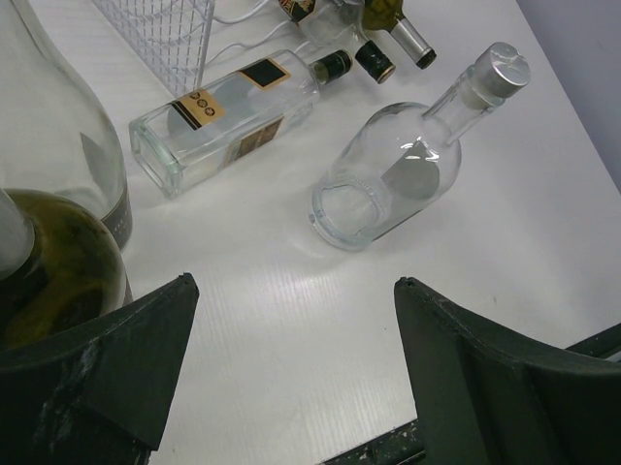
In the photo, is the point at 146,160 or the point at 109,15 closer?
the point at 146,160

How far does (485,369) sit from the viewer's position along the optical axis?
7.5cm

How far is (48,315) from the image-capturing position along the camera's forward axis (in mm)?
134

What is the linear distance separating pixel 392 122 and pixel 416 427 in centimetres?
29.9

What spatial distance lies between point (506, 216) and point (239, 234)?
0.38 metres

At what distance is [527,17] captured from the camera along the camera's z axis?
78.8 cm

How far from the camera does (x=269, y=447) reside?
326mm

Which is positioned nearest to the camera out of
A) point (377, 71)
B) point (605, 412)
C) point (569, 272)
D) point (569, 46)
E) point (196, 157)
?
point (605, 412)

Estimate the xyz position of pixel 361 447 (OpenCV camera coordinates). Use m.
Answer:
(0.046, 0.198, 0.355)

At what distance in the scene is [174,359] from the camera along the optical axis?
126 millimetres

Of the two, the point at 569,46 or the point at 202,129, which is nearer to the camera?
the point at 202,129

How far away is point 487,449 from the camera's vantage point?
0.247 ft

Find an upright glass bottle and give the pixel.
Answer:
(53, 135)

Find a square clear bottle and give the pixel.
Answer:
(227,110)

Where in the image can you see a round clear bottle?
[408,180]

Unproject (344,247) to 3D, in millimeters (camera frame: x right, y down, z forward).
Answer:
(35, 11, 418)

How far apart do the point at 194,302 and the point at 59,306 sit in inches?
1.87

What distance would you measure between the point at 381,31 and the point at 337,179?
0.35 metres

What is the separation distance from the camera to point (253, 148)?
1.337ft

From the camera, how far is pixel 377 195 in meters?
0.32
